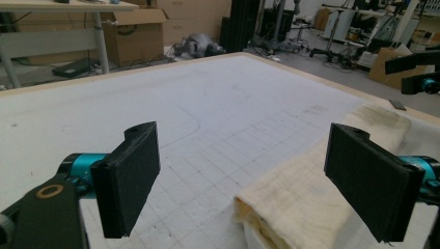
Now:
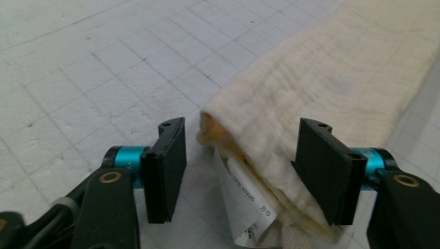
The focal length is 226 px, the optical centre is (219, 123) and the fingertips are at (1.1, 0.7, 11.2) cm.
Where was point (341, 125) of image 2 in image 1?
[318, 212]
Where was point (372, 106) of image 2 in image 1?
[335, 202]
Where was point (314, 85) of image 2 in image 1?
[302, 189]
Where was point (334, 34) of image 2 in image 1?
[314, 159]
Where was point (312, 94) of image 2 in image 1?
[300, 195]
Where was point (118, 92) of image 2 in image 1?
[185, 190]
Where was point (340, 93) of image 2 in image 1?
[318, 195]
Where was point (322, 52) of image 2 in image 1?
[306, 170]
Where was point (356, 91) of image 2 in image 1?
[327, 194]
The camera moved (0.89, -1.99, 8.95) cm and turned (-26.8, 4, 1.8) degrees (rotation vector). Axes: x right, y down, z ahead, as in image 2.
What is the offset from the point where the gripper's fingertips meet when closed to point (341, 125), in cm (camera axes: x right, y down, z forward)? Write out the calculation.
In image 1: (318, 212)
Lens distortion: small
Without the rotation = (318, 212) rotated by (26.8, -4, -1.8) degrees = (295, 99)
Shift in x = 295 − 341 = -46 px
Pixels from centre = 295 − 219 = 76 px
Depth = (focal length × move right − pixels from centre × move ahead) / shift = (226 × 0.89 − 76 × 8.95) / (-46) = (201.14 − 680.2) / (-46) = -479.06 / (-46) = 10.4 cm
Right of the camera = (x − centre x) × depth / focal length = (341 − 219) × 10.4 / 226 = 5.6 cm
Down from the camera = (y − centre y) × depth / focal length = (125 − 123) × 10.4 / 226 = 0.1 cm
Offset = (right, down, depth) − fingertips = (5.6, 0.1, 10.4) − (1.1, 0.7, 11.2) = (4.5, -0.6, -0.8) cm
Would closing now pinch that exact spot? maybe
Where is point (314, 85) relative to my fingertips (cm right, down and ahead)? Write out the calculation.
In image 1: (302, 189)
Lens distortion: small
Without the rotation = (302, 189) rotated by (26.8, -4, -1.8) degrees = (283, 78)
Shift in x = 283 − 314 = -31 px
Pixels from centre = 283 − 219 = 64 px
Depth = (focal length × move right − pixels from centre × move ahead) / shift = (226 × 0.89 − 64 × 8.95) / (-31) = (201.14 − 572.8) / (-31) = -371.66 / (-31) = 12.0 cm
Right of the camera = (x − centre x) × depth / focal length = (314 − 219) × 12.0 / 226 = 5.0 cm
Down from the camera = (y − centre y) × depth / focal length = (85 − 123) × 12.0 / 226 = -2.0 cm
Offset = (right, down, depth) − fingertips = (5.0, -2.0, 12.0) − (1.1, 0.7, 11.2) = (3.9, -2.7, 0.8) cm
Would closing now pinch that exact spot? no
